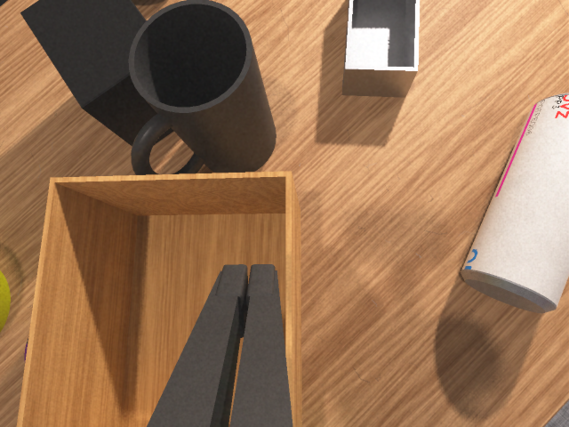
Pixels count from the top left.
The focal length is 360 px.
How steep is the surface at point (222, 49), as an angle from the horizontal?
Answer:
approx. 90°
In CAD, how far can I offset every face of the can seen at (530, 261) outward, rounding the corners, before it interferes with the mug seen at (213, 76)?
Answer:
approx. 0.155m
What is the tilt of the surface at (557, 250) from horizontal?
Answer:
approx. 14°
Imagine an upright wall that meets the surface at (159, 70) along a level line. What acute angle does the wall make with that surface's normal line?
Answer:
approx. 90°
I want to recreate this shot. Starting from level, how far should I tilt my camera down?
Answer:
approx. 77°
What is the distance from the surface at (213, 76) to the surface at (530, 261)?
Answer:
approx. 0.232m
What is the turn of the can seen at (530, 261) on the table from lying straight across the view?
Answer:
approx. 63°
